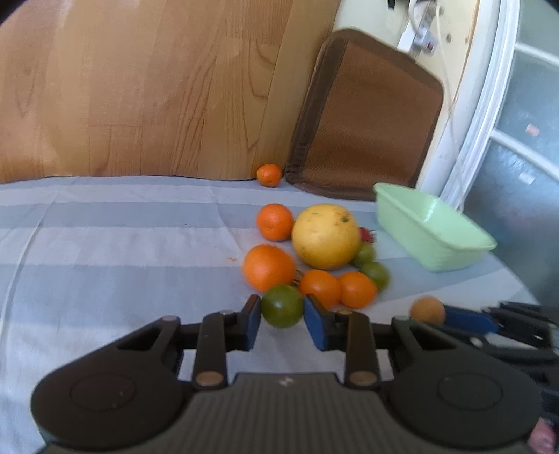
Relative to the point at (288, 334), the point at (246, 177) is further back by 9.4 inches.
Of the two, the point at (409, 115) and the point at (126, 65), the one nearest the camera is the point at (126, 65).
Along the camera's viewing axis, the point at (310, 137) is 17.3 inches out.
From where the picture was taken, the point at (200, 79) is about 11.8 inches away.
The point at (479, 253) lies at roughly 11.7 inches from the camera.
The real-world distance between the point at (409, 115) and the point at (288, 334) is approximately 21.1 inches.
